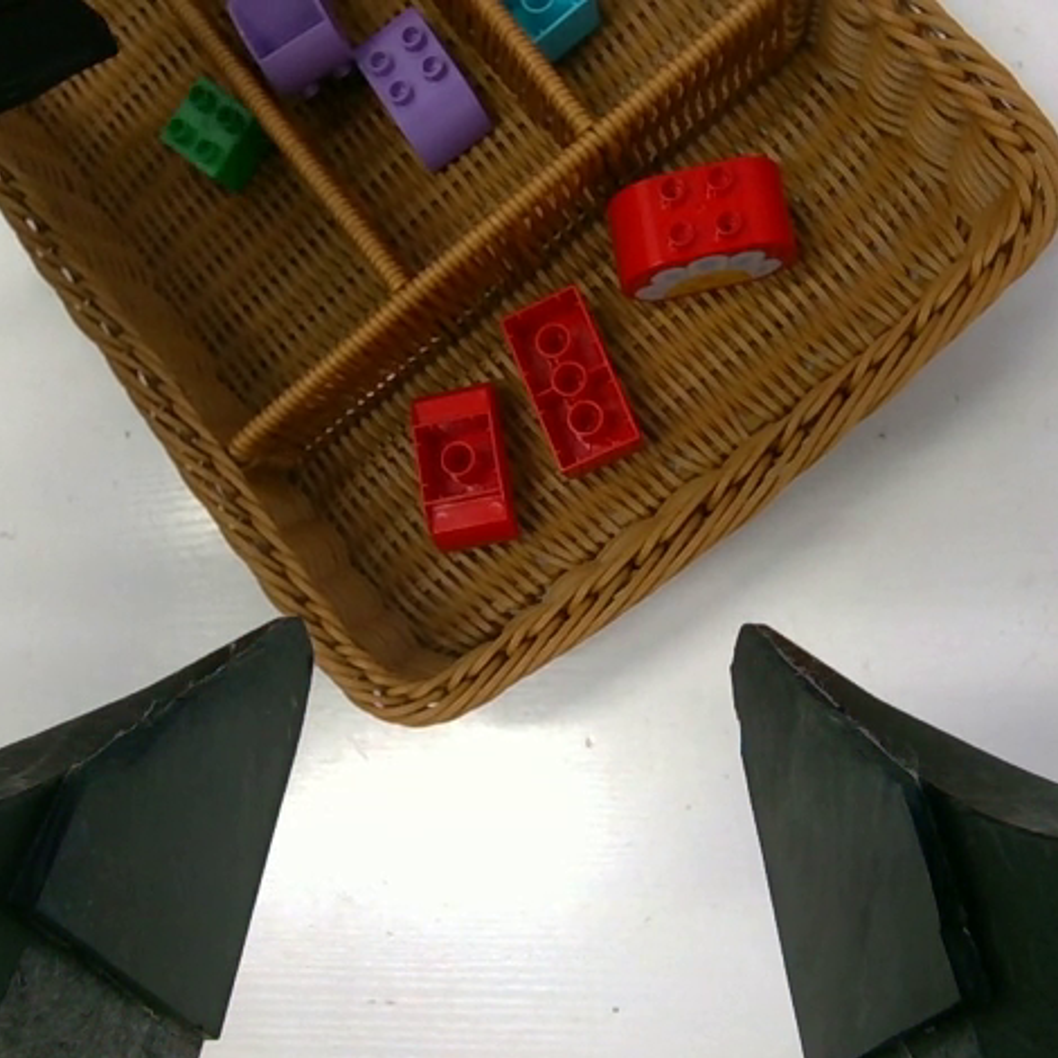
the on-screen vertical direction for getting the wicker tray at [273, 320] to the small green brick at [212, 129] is up
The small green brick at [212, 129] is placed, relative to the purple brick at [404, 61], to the left in this shot.
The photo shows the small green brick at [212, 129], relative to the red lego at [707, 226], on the left.
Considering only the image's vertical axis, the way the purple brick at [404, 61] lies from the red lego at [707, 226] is up.
